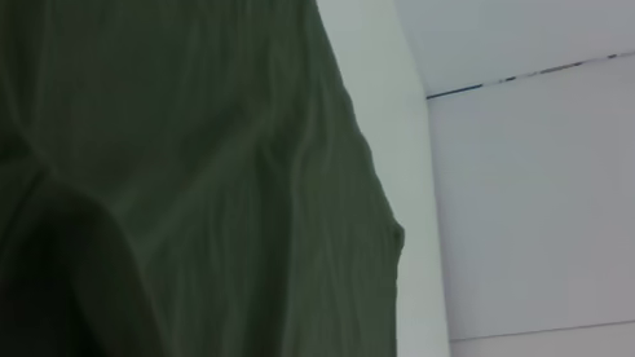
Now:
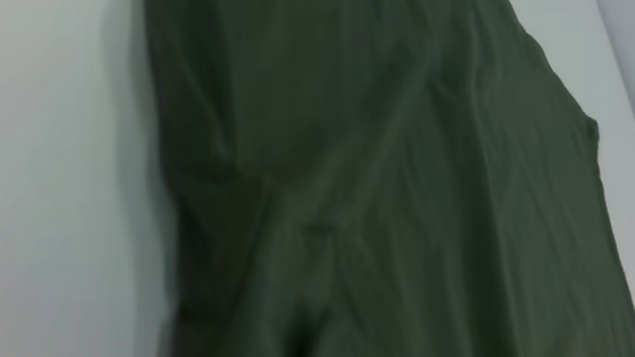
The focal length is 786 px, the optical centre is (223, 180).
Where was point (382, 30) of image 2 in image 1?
[222, 82]
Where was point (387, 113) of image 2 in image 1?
[206, 160]
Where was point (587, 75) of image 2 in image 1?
[406, 189]
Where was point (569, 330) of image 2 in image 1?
out of view
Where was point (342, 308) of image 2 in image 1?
[103, 341]
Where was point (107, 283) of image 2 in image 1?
out of view
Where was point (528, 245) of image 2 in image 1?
[315, 327]
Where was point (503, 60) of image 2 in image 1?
[333, 150]
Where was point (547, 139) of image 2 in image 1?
[357, 234]
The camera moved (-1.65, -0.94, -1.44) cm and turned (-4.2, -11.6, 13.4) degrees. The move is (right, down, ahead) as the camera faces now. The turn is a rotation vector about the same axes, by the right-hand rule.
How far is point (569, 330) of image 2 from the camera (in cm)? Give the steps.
In image 1: out of view, so can't triangulate
Depth ≈ 45.0 cm
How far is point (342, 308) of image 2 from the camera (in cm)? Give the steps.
In image 1: (103, 341)
Lens distortion: small
With the camera's turn undone = (103, 341) rotated by (4.2, 11.6, -13.4) degrees = (295, 286)
Parallax in x = 295 − 342 = -47 px
Pixels from centre = 295 − 223 = 72 px
Depth = (focal length × move right − pixels from centre × move ahead) ÷ parallax = (786 × (-1.65) − 72 × (-1.44)) ÷ (-47) = (-1296.9 − (-103.68)) ÷ (-47) = -1193.22 ÷ (-47) = 25.4 cm
